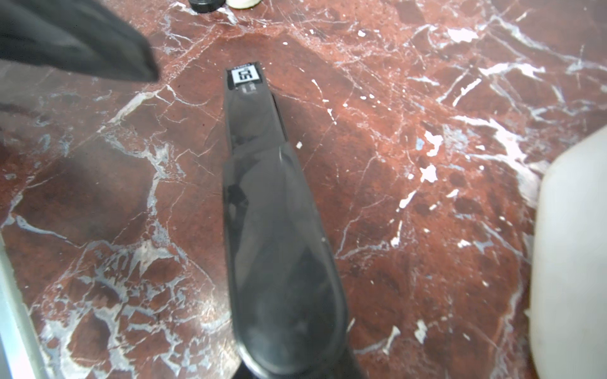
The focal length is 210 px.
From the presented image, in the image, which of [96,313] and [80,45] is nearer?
[80,45]

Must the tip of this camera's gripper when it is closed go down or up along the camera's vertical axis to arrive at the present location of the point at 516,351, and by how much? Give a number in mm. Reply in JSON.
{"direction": "down", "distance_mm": 18}

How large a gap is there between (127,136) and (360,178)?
172 millimetres

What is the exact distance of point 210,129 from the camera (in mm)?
158

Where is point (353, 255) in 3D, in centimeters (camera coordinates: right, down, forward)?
(3.2, 3.3, 11.8)

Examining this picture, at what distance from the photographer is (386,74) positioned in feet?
0.535

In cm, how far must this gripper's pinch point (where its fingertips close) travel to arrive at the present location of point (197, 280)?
6.0

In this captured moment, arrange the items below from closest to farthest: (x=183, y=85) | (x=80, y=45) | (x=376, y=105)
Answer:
(x=80, y=45) → (x=376, y=105) → (x=183, y=85)

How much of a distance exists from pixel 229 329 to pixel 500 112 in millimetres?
210

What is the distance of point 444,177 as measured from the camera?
0.427 ft

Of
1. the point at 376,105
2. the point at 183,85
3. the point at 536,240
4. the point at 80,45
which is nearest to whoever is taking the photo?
the point at 80,45

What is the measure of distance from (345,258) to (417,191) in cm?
5.8

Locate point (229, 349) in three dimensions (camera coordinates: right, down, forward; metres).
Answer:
(-0.033, 0.074, 0.107)

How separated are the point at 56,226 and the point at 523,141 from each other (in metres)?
0.304

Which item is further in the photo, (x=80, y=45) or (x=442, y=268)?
(x=442, y=268)

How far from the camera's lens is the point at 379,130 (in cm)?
14.6

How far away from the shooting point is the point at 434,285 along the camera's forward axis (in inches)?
4.33

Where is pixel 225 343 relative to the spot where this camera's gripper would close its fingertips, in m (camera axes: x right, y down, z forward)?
(-0.034, 0.022, 0.014)

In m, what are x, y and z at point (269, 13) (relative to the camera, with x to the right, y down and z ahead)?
(-0.024, -0.156, 0.201)

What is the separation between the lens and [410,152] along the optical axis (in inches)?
5.43

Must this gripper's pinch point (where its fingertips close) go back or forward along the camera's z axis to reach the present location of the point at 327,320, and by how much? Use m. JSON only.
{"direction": "back", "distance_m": 0.039}

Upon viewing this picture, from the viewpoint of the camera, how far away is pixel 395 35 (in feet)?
0.582

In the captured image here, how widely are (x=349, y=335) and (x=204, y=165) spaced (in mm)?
129

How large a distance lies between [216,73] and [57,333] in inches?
7.37

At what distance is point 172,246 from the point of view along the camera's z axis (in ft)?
0.421

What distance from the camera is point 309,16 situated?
19.5 centimetres

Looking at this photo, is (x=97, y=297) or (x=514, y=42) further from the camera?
(x=514, y=42)
